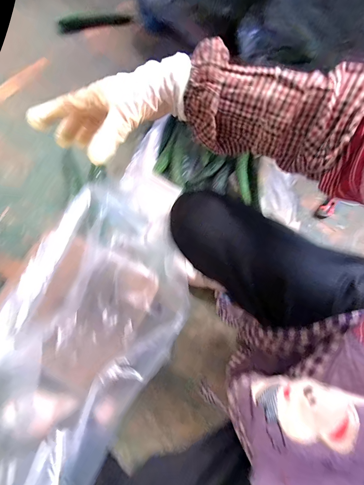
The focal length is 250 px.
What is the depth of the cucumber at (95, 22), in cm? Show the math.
Edges: (57, 26), (132, 15)
Physical size: about 30.1 cm
Size in the image = sqrt((132 - 57)^2 + (26 - 15)^2) = 76 px
Distance from the camera = focal length * physical size / size in the image = 250 * 30.1 / 76 = 99.0 cm
